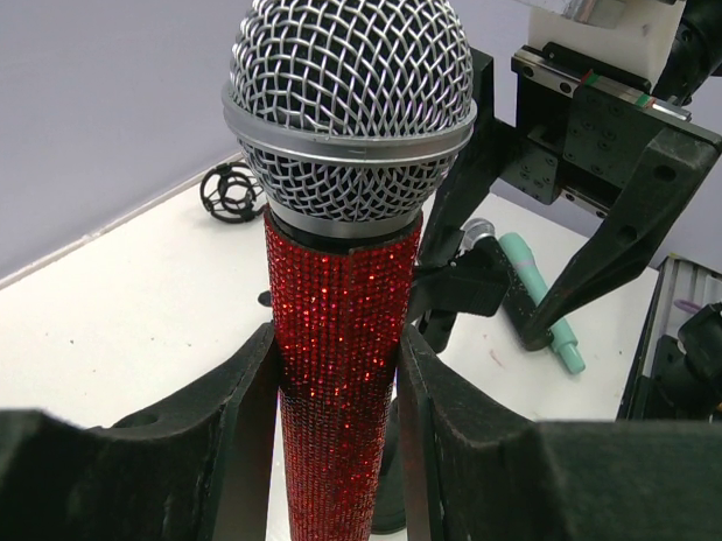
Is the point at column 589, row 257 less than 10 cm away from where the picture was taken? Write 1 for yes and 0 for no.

0

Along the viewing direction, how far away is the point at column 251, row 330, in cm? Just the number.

57.2

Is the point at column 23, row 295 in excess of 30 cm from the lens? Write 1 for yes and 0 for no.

1

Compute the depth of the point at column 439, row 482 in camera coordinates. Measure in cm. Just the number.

6.8

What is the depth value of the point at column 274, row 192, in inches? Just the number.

3.7

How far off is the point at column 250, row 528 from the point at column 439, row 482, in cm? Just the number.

5.0

